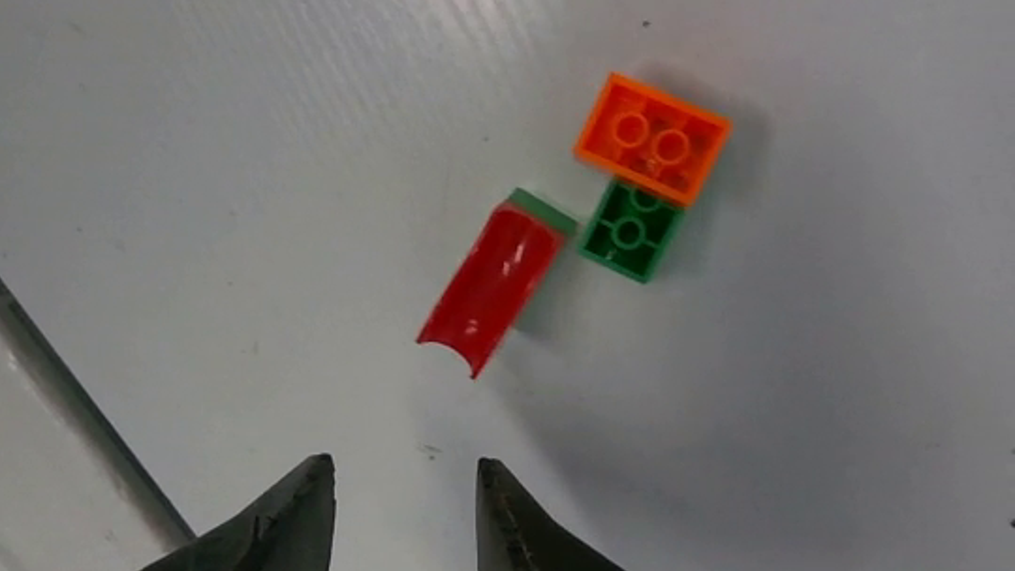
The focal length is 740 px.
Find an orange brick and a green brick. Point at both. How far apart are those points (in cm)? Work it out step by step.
Orange brick: at (649, 138), depth ≈ 13.6 cm
Green brick: at (628, 235), depth ≈ 15.0 cm
Gap in the image plane ≈ 1.5 cm
Depth gap = 15.0 - 13.6 = 1.4 cm
Total distance = √(gap in the image plane² + depth gap²) = √(1.5² + 1.4²) = 2.1 cm
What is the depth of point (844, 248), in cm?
14.8
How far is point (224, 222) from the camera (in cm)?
19.8
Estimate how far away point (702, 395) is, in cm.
17.4
